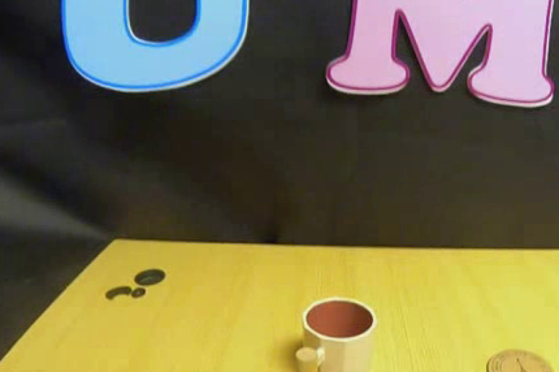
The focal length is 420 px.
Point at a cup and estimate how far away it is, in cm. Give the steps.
Position in the image: (339, 320)
Opposite edges: (303, 347), (371, 352)
Span in pixels = sqrt((371 - 303)**2 + (352 - 347)**2) = 68 px
Real span ~ 6.6 cm
Distance = focal length * real span / span in pixels = 420 * 6.6 / 68 = 40.8 cm
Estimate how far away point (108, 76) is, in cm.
49.5
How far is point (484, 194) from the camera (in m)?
0.67
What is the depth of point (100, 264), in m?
0.65
